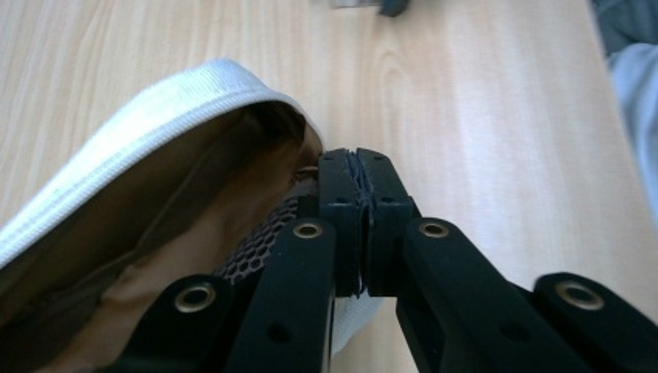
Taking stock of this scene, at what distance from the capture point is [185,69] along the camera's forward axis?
0.238 meters

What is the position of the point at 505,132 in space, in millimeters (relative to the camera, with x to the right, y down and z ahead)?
(98, -30, 186)

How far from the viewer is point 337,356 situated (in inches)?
6.82

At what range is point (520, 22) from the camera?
201 millimetres

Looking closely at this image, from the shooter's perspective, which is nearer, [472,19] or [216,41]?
[472,19]

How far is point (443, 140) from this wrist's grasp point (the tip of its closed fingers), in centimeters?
10.1

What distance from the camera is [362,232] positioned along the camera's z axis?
91 millimetres

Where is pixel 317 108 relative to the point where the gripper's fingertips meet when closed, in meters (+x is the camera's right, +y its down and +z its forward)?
(-0.017, -0.051, 0.100)

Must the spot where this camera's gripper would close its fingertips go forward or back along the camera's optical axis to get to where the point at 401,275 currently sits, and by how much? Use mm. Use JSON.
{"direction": "back", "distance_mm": 24}

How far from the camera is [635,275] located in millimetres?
159

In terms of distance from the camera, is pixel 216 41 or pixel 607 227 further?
pixel 216 41

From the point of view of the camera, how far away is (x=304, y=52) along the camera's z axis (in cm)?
22.4

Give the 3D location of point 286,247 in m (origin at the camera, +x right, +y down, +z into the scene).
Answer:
(-0.009, 0.013, 0.073)

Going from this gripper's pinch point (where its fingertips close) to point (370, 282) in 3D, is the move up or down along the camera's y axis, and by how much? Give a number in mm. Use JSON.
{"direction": "down", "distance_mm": 23}

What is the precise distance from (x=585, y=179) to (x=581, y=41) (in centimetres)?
8.3

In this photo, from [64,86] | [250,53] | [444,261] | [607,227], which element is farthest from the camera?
[64,86]

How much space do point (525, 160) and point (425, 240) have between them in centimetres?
13.8

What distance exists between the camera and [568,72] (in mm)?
188

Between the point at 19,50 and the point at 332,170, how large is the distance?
0.318 meters

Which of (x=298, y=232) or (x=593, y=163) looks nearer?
(x=298, y=232)

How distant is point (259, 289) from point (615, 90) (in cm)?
21.7

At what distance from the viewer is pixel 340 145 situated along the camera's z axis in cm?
20.2

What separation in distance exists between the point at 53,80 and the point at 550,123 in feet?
1.138

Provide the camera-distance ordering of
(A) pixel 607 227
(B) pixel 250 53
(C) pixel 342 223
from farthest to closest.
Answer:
(B) pixel 250 53
(A) pixel 607 227
(C) pixel 342 223

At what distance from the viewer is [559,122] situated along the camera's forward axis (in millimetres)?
183

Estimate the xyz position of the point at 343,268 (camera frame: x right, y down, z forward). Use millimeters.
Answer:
(4, 21, 89)
